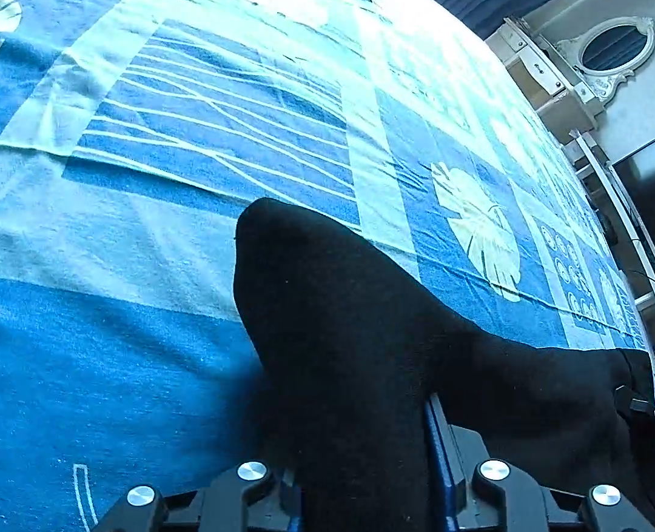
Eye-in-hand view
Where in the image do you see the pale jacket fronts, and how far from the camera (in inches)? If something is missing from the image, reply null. null
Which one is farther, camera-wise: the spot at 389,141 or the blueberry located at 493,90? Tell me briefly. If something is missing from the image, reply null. null
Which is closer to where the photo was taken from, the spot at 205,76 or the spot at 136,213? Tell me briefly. Pretty sure it's the spot at 136,213.
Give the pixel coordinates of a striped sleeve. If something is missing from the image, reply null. null
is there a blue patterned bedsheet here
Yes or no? yes
